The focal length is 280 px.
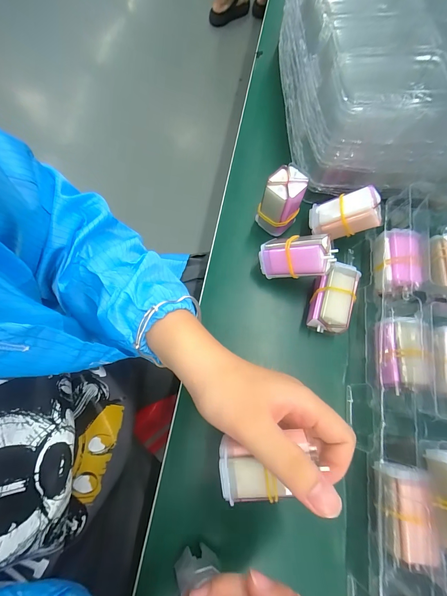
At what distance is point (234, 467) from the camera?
6.65 inches

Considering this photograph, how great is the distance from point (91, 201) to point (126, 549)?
1.413 feet

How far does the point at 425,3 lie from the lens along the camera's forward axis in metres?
0.272

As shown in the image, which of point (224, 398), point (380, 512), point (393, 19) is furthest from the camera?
point (393, 19)

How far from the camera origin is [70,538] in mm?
274

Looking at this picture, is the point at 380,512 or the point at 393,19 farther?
the point at 393,19

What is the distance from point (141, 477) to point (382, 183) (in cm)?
49.2

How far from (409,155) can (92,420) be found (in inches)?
15.75

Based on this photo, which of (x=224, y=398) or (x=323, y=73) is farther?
(x=323, y=73)

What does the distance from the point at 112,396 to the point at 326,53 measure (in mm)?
399

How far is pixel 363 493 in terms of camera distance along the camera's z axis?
0.228m

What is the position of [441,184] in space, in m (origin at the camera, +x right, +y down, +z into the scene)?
(0.195, -0.101, 0.248)

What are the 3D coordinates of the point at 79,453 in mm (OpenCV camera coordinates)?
(-144, 156, 277)

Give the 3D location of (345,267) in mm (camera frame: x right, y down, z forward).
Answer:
(112, -28, 254)

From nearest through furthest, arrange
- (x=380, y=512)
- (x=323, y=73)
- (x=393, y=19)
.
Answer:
(x=380, y=512), (x=323, y=73), (x=393, y=19)

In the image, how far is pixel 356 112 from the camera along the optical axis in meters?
0.216

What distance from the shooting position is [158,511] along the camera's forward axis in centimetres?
24.5

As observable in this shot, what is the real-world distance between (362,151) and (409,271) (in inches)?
4.48

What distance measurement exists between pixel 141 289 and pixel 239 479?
6.06 inches

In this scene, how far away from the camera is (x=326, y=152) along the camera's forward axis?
9.89 inches

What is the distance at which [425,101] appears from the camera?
0.218 metres

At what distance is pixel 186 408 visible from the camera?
0.849ft

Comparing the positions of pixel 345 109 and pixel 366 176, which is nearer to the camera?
pixel 345 109
